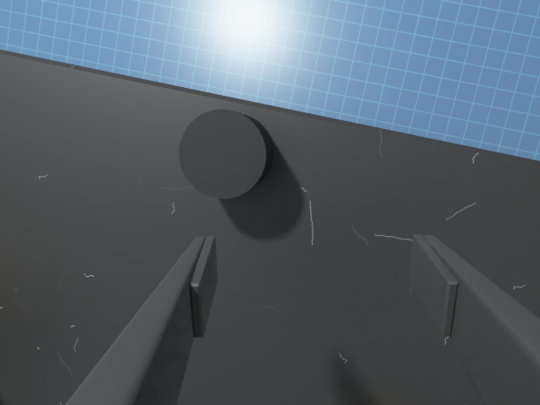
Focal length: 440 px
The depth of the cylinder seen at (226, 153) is 16.7cm.
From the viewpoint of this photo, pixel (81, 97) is 19.7cm away.
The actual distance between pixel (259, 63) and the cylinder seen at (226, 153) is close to 78.1cm.
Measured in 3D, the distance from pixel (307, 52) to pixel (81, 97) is 75.2cm.
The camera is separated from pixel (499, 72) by 84.8cm.
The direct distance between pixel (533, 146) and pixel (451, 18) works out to 29.4cm.
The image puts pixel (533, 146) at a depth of 85.8cm.
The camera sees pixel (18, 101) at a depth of 20.1cm.
